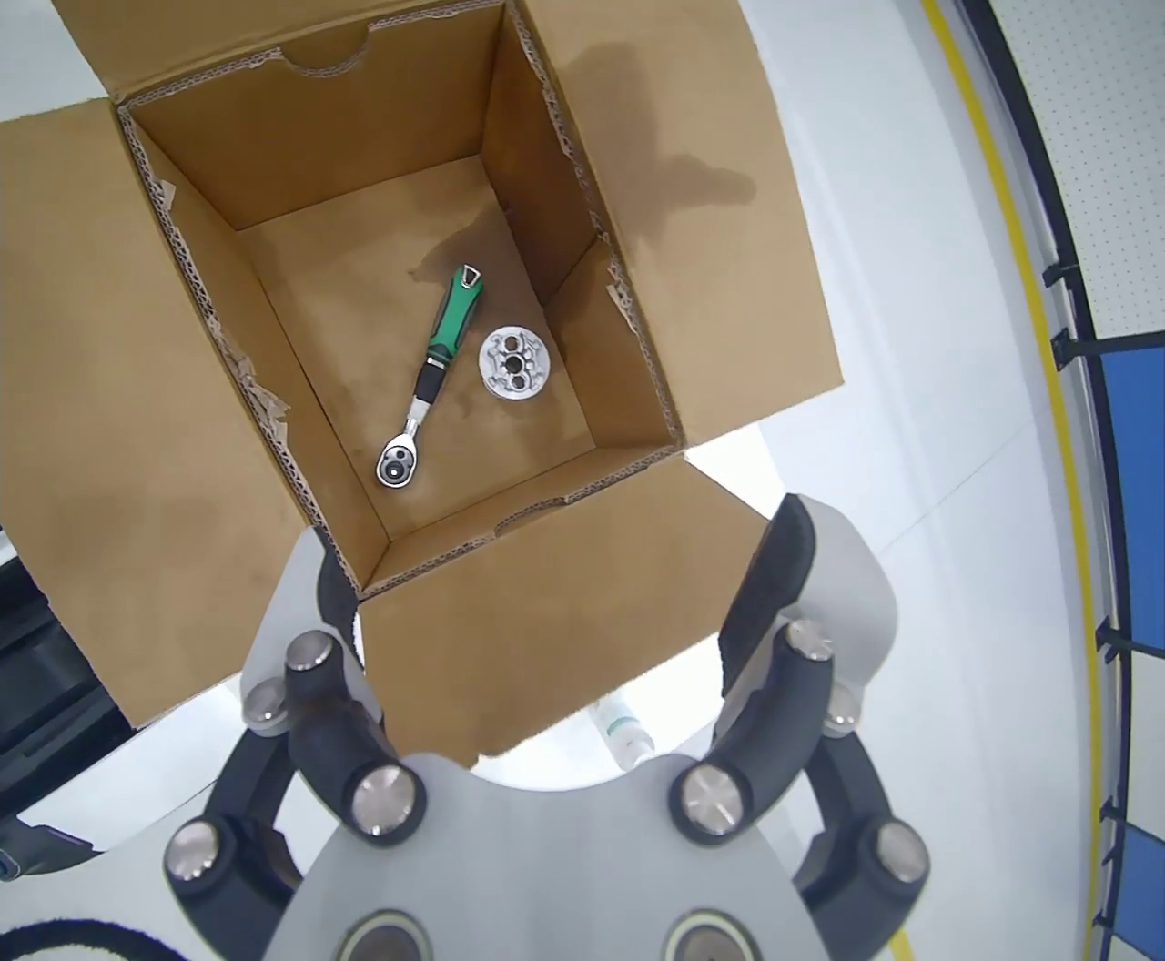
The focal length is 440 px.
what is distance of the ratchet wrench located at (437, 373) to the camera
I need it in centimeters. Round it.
The ratchet wrench located at (437, 373) sits about 38 centimeters away.
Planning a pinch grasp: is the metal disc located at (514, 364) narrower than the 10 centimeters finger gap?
yep
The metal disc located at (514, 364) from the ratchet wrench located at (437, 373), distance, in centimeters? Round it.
Roughly 7 centimeters.
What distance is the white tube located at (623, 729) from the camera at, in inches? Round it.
16 inches or so.
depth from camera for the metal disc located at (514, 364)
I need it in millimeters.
Depth: 368 millimeters.
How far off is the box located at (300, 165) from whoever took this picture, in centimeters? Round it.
About 30 centimeters.
